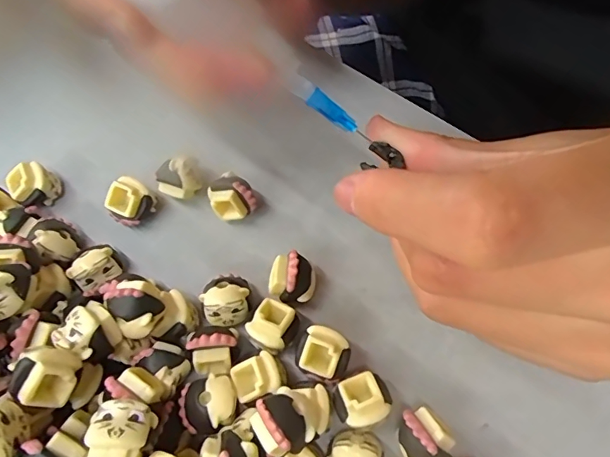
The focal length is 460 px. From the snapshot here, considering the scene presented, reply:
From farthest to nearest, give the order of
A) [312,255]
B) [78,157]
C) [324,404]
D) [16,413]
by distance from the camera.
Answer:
[78,157], [312,255], [324,404], [16,413]

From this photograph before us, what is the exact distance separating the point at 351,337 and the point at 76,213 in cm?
11.4

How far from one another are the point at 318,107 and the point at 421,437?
100 mm

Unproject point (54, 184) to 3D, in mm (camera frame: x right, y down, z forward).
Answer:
(-96, -17, 179)

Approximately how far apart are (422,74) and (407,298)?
0.826 feet

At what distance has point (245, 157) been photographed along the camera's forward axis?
0.187 m

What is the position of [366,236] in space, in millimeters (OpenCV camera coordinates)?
(22, 3, 168)

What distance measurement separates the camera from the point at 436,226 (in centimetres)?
8.0

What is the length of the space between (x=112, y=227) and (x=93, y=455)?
0.294 ft

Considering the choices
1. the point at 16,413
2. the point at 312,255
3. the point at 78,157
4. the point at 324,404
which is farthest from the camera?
the point at 78,157

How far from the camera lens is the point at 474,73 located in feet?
1.019

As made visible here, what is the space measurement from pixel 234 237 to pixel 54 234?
6.1 centimetres

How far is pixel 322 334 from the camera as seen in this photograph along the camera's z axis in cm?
14.1

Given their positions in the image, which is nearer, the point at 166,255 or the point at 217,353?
the point at 217,353

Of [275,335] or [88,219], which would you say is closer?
[275,335]

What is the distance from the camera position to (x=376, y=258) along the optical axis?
16.4 centimetres

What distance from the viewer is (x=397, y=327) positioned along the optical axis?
0.153 m

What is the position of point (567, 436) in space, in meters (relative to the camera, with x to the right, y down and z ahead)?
(0.079, 0.062, 0.138)

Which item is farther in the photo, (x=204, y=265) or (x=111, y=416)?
(x=204, y=265)

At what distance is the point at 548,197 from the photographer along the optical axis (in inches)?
2.88

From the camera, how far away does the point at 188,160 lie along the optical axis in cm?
16.7

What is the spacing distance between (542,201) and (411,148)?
7.5cm

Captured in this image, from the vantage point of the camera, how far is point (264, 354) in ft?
0.463
